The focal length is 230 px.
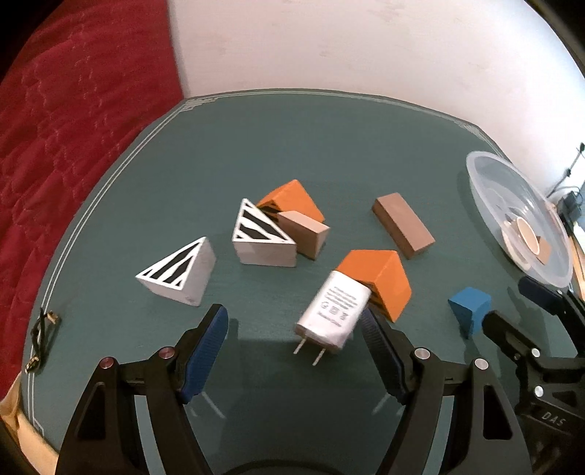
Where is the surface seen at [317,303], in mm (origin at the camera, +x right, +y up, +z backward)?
(14, -31, -122)

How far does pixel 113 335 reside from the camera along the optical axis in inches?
4.85

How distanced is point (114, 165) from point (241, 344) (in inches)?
13.63

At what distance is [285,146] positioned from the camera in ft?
0.823

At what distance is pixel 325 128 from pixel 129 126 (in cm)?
34.5

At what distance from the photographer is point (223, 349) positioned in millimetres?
125

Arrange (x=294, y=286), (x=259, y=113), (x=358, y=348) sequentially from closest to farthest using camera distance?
(x=358, y=348)
(x=294, y=286)
(x=259, y=113)

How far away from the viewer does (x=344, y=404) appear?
0.106 metres

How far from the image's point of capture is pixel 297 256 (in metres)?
0.164

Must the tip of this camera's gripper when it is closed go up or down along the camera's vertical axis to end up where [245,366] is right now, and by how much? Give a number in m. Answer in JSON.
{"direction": "down", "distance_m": 0.037}

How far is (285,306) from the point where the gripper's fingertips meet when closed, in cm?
1.3

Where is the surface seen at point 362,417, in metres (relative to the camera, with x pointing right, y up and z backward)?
(0.041, -0.101, -0.100)

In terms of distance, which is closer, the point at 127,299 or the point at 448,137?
the point at 127,299

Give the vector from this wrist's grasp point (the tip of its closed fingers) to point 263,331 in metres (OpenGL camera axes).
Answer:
(-0.018, -0.018, -0.002)

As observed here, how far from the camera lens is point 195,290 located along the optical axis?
5.31 inches

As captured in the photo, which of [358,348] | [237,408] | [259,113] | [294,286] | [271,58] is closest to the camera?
[237,408]

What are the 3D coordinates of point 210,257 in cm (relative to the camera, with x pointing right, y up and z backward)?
(-5.7, -0.7, -15.1)

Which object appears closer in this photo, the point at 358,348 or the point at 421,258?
the point at 358,348

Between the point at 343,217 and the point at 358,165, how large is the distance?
3.29 inches

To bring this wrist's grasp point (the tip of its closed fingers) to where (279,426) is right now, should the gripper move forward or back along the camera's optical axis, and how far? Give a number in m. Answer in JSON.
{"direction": "back", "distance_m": 0.031}

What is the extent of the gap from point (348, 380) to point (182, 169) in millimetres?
268

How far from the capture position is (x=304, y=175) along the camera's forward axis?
0.217 m

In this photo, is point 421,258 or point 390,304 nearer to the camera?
point 390,304

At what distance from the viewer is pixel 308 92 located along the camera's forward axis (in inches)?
14.93

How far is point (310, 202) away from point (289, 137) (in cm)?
14.1

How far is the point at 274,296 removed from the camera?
5.77 inches

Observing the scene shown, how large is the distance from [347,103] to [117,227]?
41.1 cm
